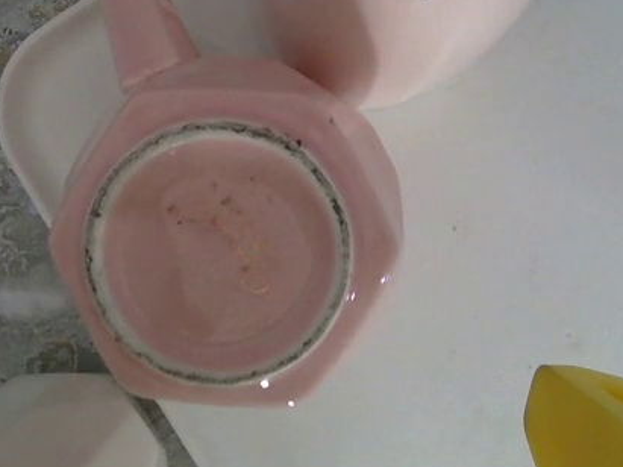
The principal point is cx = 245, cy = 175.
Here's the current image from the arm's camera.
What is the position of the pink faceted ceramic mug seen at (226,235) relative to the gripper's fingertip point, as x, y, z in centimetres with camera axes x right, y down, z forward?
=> (-0.5, -2.4, 1.2)
